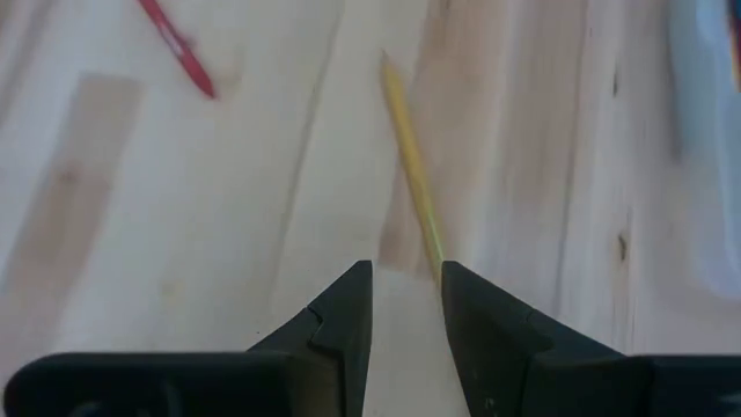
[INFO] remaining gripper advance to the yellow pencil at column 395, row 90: 10 cm.
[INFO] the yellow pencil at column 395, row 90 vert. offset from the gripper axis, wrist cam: Up by 5 cm.
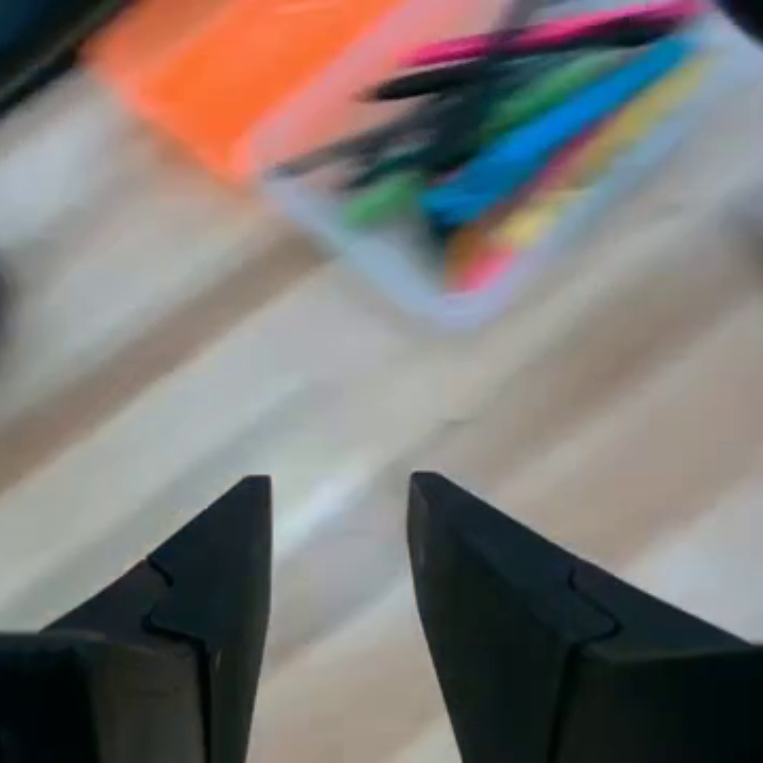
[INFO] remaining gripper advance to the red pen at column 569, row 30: 25 cm.
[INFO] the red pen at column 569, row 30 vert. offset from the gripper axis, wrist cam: Up by 10 cm.
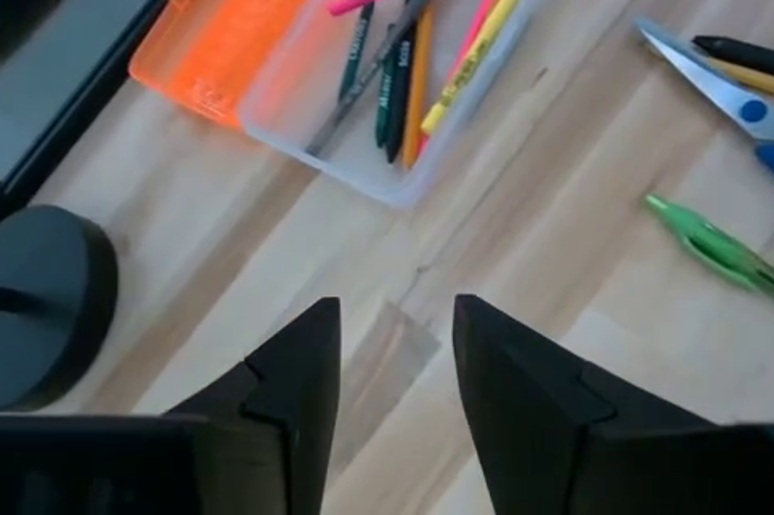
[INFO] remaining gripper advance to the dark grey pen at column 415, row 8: 25 cm.
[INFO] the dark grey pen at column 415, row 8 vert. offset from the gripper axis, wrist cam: Up by 8 cm.
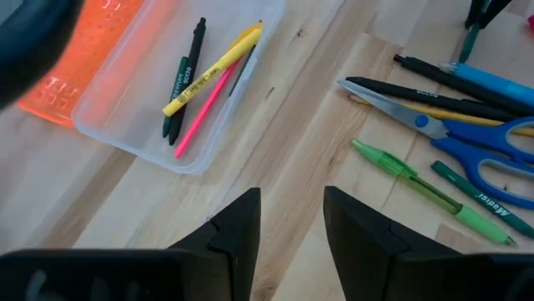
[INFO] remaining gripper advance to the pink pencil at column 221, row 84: 18 cm.
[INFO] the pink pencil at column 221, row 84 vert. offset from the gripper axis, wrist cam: Up by 3 cm.
